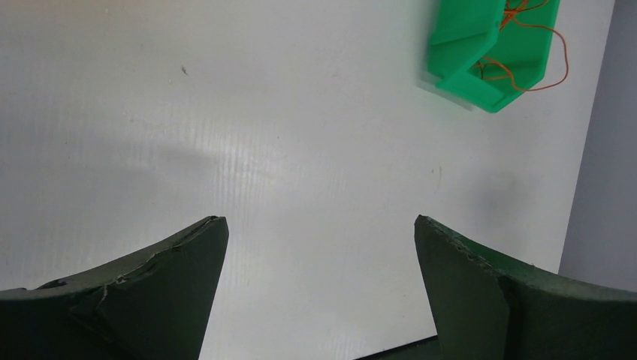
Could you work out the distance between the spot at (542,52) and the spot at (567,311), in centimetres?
41 cm.
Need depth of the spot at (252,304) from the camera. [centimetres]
29 cm.
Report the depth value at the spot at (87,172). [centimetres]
21 cm.
